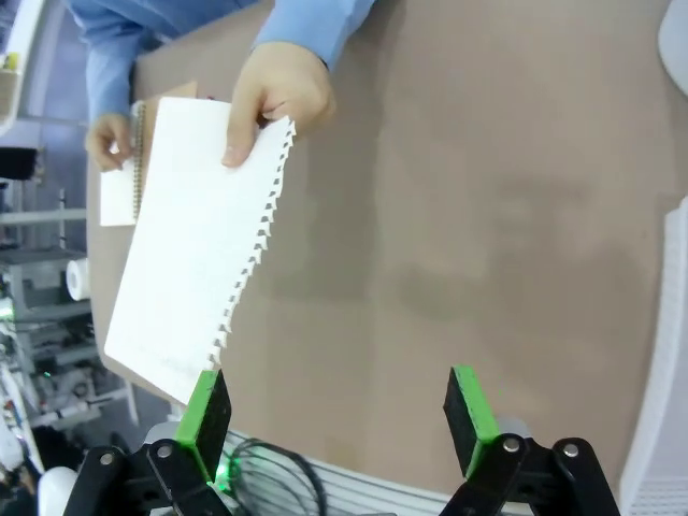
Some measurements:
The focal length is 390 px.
Looking through the camera, the spot at pixel <235, 52> is about 453 mm away.
A string stretched from the spot at pixel <647, 323> to the spot at pixel <524, 183> would measure 172 mm.
From the lens, the spot at pixel <520, 71> is about 302 mm away.
The distance from the camera to the spot at pixel <29, 232> is 3225 mm.
As for the spot at pixel <524, 183> and the spot at pixel <544, 497>, the farther away is the spot at pixel <524, 183>.
